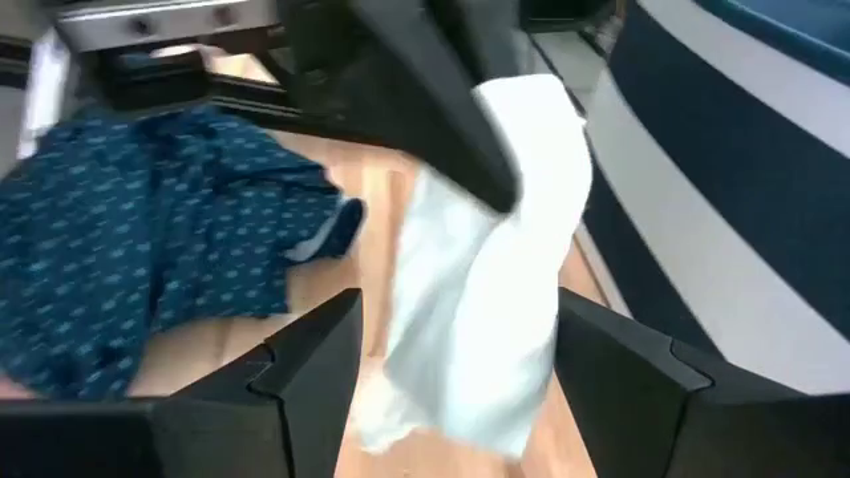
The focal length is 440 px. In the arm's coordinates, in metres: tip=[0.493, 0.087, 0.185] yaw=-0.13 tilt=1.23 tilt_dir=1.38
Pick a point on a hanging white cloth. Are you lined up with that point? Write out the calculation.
Hanging white cloth: at (511, 266)
Where the gripper would land if lowered straight down: (464, 310)
Offset right in the picture: about 0.005 m
Offset up in the picture: about -0.005 m (measured in the arm's xy plane; from this camera angle, the point appears above the landing spot)
Picture right, in the arm's axes = (cos(yaw), sin(yaw)) = (cos(-0.13), sin(-0.13)) = (0.992, -0.130)
Picture up, in the arm's axes = (-sin(yaw), cos(yaw)) = (0.130, 0.992)
Move = offset right * picture right + offset up * picture up = 0.005 * (0.992, -0.130) + (-0.005) * (0.130, 0.992) = (0.004, -0.006) m
Goal = tip + move = (0.493, 0.087) + (0.004, -0.006) = (0.497, 0.081) m
Length of the move = sqrt(0.004^2 + (-0.006)^2) = 0.007 m
Lined up (within 0.02 m)? 0.007 < 0.02, so yes
